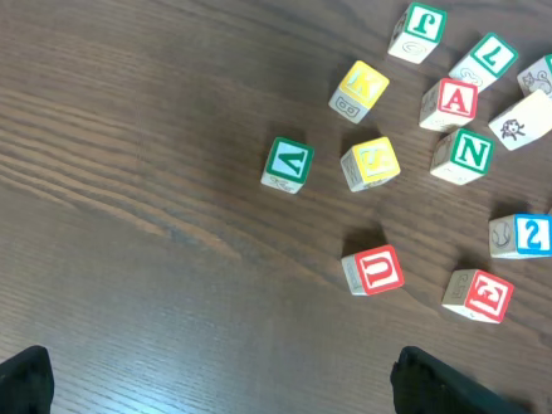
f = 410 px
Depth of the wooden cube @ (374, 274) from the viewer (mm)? About 290 millimetres.
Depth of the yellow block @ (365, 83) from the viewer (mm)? About 312 millimetres.
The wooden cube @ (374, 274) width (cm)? About 3.8 centimetres.
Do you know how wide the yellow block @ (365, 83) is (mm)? About 30 millimetres.
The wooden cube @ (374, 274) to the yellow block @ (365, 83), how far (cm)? About 14.6 centimetres.
